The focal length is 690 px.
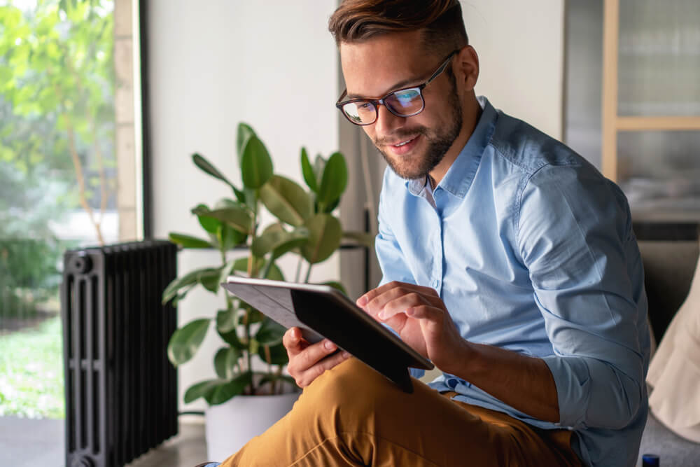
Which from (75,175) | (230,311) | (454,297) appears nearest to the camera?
(454,297)

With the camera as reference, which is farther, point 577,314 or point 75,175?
point 75,175

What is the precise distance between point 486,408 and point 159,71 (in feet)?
7.12

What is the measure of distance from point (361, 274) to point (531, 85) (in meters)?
1.03

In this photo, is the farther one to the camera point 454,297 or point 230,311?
point 230,311

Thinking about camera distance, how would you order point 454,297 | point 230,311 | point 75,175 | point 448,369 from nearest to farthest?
point 448,369 < point 454,297 < point 230,311 < point 75,175

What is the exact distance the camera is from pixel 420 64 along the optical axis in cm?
121

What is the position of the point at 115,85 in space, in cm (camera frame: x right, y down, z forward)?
(-95, -60, 279)

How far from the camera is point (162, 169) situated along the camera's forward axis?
9.55 ft

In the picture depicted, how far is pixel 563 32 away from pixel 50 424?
2.55 meters

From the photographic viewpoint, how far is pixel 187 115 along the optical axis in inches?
113

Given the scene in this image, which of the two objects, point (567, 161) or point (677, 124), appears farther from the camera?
point (677, 124)

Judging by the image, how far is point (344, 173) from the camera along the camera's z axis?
2.33 meters

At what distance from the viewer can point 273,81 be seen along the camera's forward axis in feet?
9.14

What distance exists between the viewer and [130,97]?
2.84m

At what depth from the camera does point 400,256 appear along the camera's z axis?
4.99 feet

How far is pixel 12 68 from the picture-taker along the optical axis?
2.53 meters

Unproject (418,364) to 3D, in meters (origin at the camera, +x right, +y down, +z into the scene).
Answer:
(0.09, 0.18, 0.93)

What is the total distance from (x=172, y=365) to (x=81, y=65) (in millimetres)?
1213

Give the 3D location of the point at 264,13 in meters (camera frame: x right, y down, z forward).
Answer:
(-0.34, -0.88, 2.78)

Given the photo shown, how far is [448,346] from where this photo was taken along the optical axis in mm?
960

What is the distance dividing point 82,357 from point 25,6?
4.30ft

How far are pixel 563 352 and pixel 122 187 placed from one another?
2219 mm
